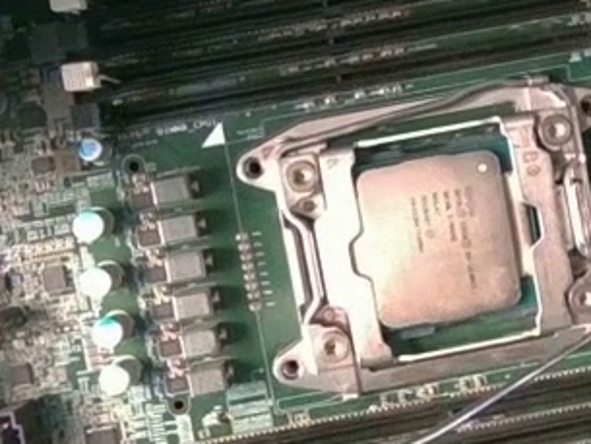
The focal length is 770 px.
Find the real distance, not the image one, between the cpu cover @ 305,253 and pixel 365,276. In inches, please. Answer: 0.7 in.
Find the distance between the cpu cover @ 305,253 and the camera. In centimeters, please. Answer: 20.8 cm.
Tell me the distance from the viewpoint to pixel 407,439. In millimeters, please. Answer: 209 mm.
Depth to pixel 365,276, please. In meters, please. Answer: 0.204 m.
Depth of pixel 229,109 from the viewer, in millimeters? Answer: 212 mm.
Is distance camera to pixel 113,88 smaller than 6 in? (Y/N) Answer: N.
